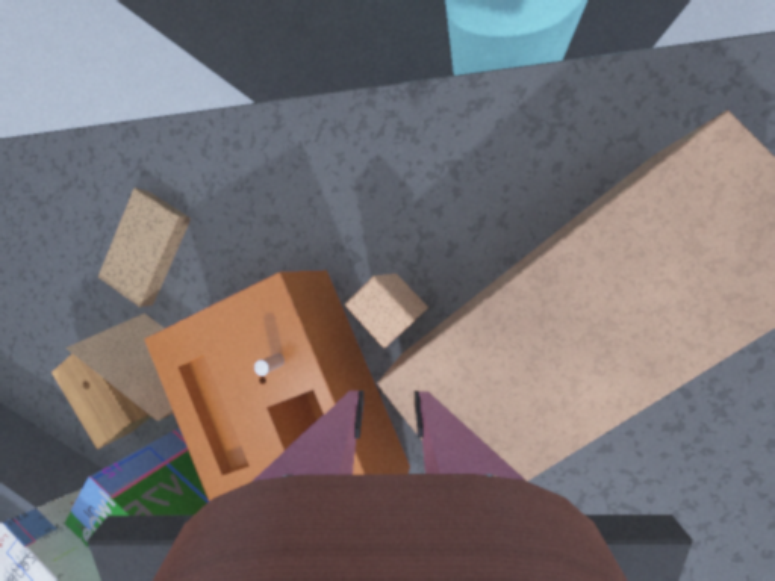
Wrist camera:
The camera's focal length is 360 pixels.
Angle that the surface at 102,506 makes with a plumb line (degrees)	90
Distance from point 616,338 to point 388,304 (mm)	94
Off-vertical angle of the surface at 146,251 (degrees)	90
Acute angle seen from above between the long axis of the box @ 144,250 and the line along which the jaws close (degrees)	60
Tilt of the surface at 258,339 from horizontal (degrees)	0
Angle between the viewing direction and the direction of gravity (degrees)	14
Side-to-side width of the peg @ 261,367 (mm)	7
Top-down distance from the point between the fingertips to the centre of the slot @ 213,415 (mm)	110
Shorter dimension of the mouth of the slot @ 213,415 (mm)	18
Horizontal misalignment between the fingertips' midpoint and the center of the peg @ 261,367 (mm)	66
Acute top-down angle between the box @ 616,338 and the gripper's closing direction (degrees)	40
